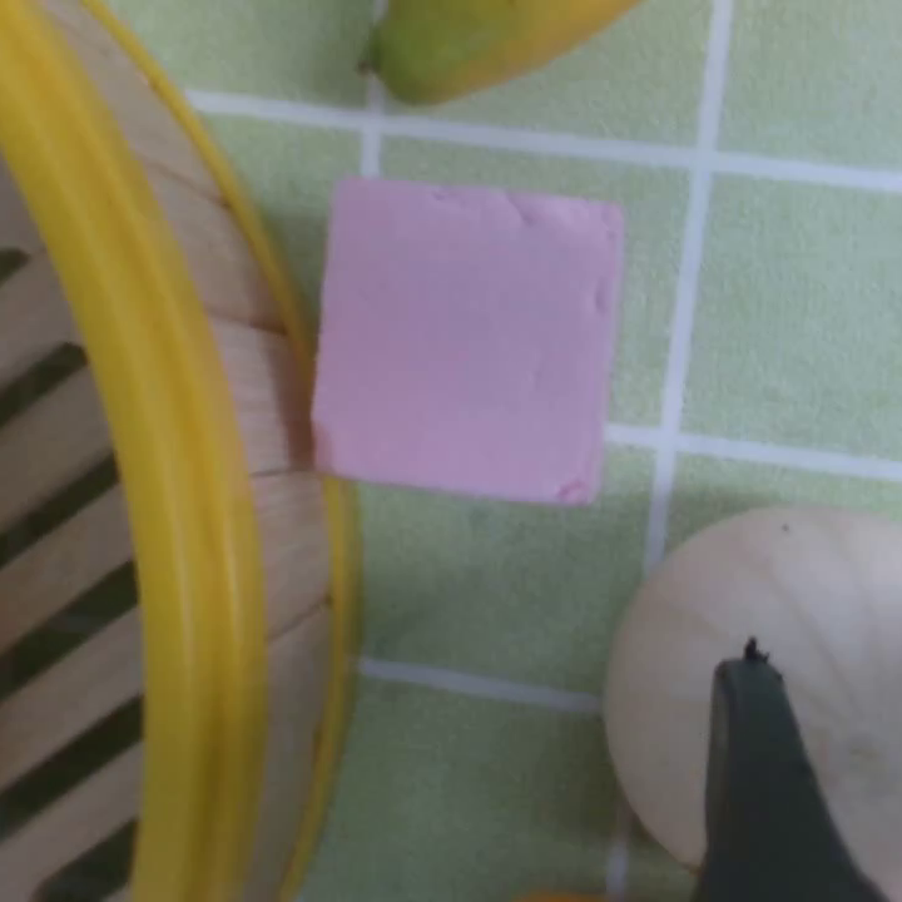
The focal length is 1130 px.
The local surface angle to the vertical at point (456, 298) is 83°.
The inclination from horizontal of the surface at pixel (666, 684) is 38°.
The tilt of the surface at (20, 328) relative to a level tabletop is 6°.
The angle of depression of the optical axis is 83°.
